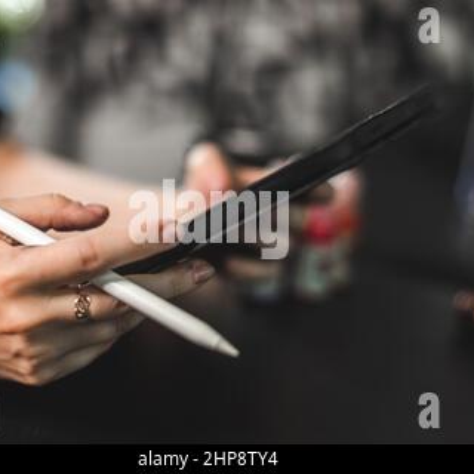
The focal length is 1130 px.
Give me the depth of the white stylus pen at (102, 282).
54.7 centimeters.

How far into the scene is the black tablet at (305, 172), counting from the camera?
55.7 centimeters.

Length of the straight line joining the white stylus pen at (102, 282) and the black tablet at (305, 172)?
11.3 centimeters.

